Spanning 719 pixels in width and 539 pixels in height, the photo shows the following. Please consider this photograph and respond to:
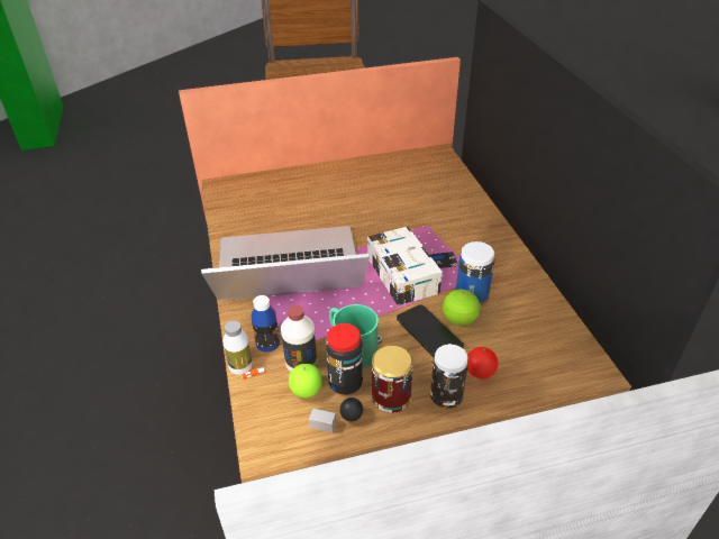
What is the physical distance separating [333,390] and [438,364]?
0.220 meters

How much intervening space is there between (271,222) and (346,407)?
0.646 meters

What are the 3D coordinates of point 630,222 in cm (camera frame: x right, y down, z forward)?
(52.1, -9.0, 120.3)

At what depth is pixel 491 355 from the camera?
119.1 cm

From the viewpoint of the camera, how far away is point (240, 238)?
5.065 ft

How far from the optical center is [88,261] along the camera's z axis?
8.264 feet

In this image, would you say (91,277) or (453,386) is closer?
(453,386)

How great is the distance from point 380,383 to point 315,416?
132mm

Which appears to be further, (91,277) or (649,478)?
(91,277)

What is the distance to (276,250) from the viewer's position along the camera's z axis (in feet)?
4.939

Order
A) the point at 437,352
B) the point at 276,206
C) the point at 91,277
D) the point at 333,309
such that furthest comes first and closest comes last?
1. the point at 91,277
2. the point at 276,206
3. the point at 333,309
4. the point at 437,352

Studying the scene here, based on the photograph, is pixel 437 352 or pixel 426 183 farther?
pixel 426 183

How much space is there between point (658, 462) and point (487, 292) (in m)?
0.527

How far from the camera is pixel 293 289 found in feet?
4.527

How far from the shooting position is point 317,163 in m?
1.833

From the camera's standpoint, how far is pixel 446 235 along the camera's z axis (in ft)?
5.135

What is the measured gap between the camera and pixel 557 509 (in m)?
0.910

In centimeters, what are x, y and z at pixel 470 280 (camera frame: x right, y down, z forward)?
(23.3, 2.2, 131.5)

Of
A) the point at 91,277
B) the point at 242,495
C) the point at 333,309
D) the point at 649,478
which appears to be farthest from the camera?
the point at 91,277

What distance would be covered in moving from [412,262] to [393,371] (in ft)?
1.157

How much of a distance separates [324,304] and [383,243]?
200 millimetres

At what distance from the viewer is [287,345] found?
1.188 m

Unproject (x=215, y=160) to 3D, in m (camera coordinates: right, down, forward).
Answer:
(-0.403, -0.306, 1.746)
